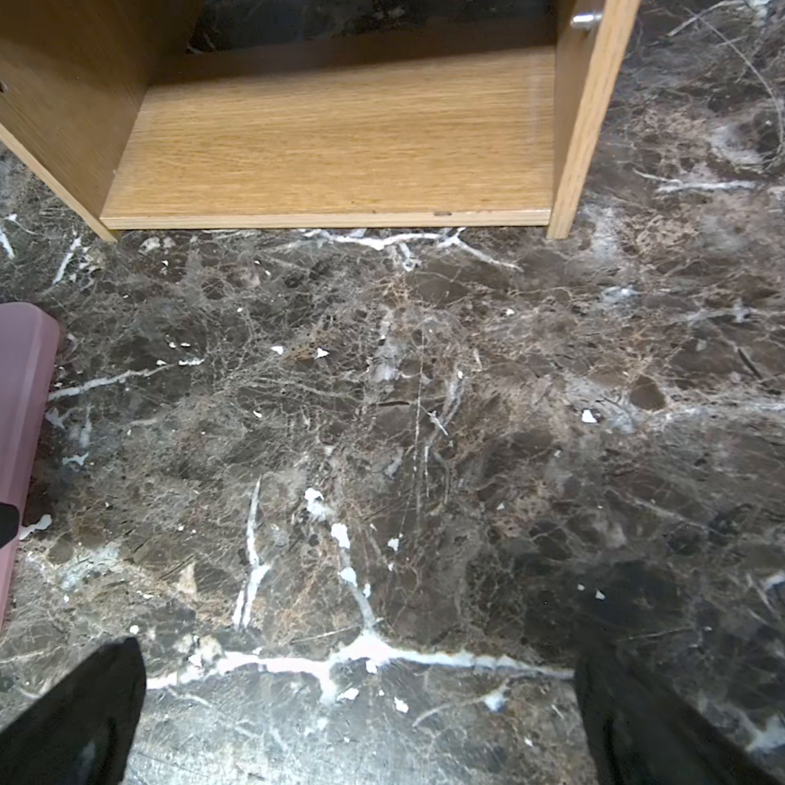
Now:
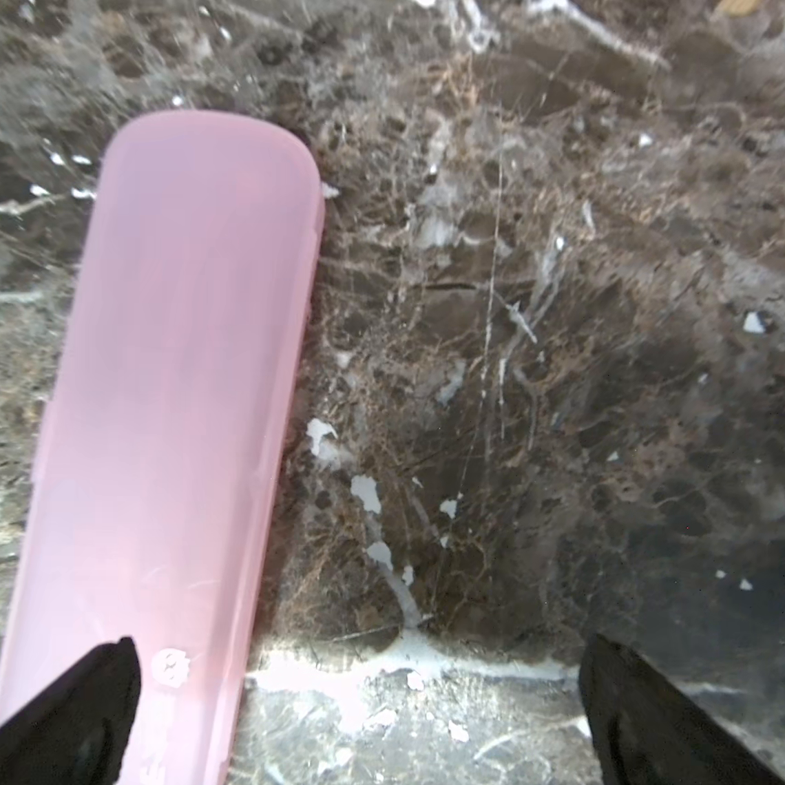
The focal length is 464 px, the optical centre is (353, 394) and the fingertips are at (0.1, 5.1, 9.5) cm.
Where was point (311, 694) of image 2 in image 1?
[301, 676]
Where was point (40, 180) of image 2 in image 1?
[162, 357]
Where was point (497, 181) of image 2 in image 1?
[421, 341]
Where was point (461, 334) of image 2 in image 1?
[400, 432]
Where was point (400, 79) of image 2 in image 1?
[364, 289]
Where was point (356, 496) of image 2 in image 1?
[334, 537]
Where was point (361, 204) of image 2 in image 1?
[341, 359]
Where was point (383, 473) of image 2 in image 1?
[352, 521]
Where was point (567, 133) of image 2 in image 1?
[462, 311]
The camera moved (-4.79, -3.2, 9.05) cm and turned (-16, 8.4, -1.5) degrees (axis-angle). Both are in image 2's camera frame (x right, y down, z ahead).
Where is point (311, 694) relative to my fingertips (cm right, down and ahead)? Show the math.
Match in image 1: (301, 676)
Lens distortion: small
Without the rotation = (301, 676) rotated by (16, -8.4, 1.5) degrees = (235, 523)
Shift in y = 523 - 694 = -171 px
Pixels from centre = 523 - 394 = 129 px
Depth = (focal length · move down - pixels from centre · move ahead) / shift = (464 · (-3.2) - 129 · 9.05) / (-171) = (-1484.8 - 1167.45) / (-171) = -2652.25 / (-171) = 15.5 cm
Right of the camera ≈ -1.4 cm
Down from the camera ≈ 9.4 cm
From the fingertips = (right, down, depth) - fingertips = (-1.4, 9.4, 15.5) - (0.1, 5.1, 9.5) = (-1.5, 4.3, 6.0) cm
Would closing now pinch that exact spot? no
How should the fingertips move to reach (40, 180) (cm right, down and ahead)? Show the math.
Match in image 1: (162, 357)
Lens distortion: small, but non-square pixels can throw off triangulation
Estimated depth ≈ 17.5 cm
Right of the camera ≈ -11.8 cm
Down from the camera ≈ -7.5 cm
From the fingertips = (right, down, depth) - fingertips = (-11.8, -7.5, 17.5) - (0.1, 5.1, 9.5) = (-11.9, -12.6, 8.0) cm
Would closing now pinch that exact spot? no
